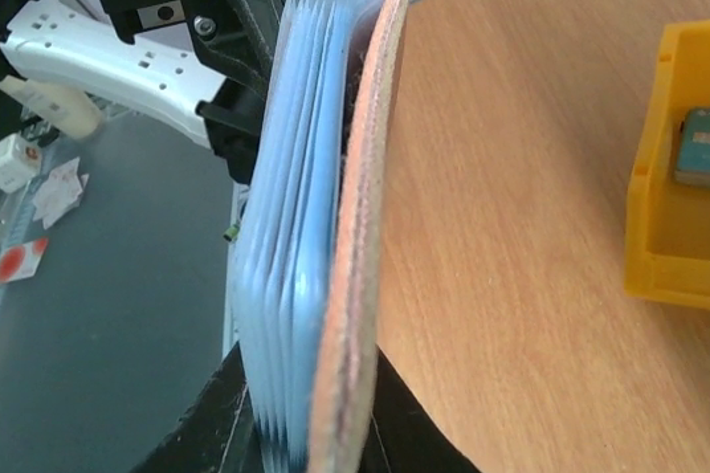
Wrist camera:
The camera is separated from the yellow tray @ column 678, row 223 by 345 mm.
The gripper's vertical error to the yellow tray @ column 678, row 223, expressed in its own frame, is 106 mm down.
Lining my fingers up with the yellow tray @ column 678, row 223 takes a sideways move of 249 mm right.
